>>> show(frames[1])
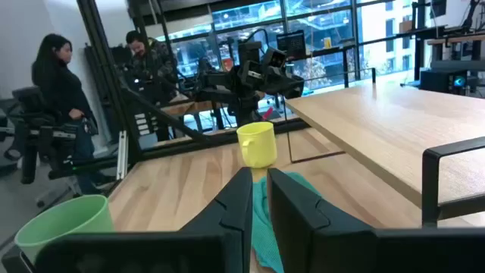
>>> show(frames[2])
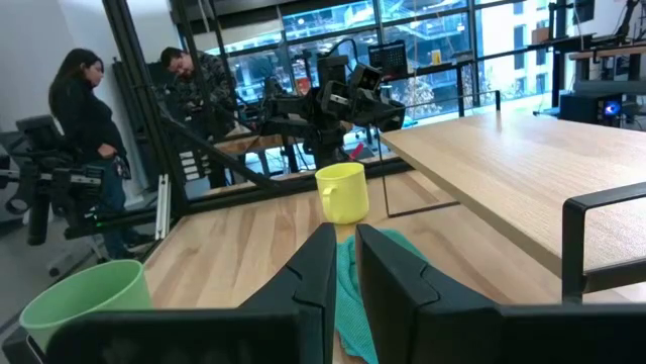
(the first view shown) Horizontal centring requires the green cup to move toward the right.
